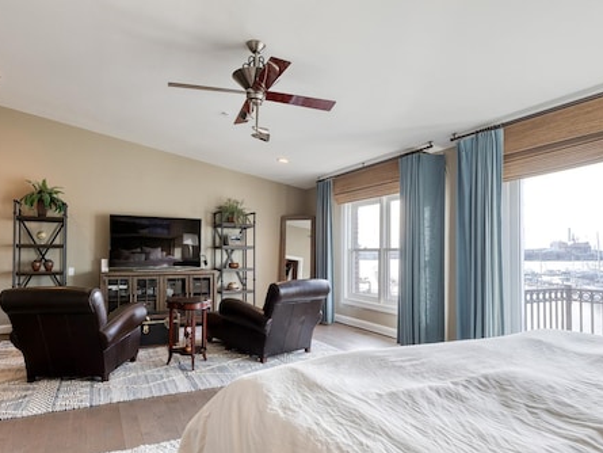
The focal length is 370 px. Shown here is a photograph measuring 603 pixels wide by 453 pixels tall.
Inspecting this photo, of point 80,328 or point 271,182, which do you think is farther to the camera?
point 271,182

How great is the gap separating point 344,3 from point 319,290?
104 inches

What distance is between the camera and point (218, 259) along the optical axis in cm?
647

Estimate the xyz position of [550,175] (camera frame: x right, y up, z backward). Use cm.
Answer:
(237, 47, -378)

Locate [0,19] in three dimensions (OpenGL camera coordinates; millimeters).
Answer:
(-2470, 1690, -2931)

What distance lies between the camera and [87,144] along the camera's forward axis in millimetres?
5445

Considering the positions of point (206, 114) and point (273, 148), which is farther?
point (273, 148)

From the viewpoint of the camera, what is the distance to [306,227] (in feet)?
23.5

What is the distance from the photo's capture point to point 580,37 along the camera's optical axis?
100 inches

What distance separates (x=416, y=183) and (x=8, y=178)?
5495 mm

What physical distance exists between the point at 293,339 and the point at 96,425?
2.16m

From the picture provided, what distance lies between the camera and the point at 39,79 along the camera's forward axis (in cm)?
392

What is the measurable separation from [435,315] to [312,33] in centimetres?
342

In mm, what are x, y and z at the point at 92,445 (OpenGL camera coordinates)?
(-1278, -1340, -2094)

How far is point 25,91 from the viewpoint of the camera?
4.30 m

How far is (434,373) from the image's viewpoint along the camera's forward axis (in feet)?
4.56

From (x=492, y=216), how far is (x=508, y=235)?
0.34 metres

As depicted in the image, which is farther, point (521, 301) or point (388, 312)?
point (388, 312)

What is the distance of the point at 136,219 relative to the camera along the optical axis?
561 cm

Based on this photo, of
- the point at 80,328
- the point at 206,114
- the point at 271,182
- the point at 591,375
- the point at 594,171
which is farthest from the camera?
the point at 271,182

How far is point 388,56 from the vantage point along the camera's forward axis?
290 centimetres

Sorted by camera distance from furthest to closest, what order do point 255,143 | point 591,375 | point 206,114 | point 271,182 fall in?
point 271,182 → point 255,143 → point 206,114 → point 591,375

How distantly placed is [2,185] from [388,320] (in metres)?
5.78
